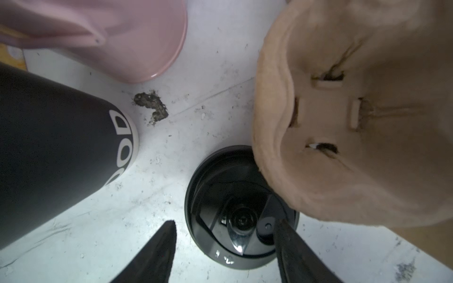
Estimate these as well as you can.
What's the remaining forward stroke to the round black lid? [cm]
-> 1.5 cm
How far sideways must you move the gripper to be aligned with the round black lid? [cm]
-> 0.8 cm to the right
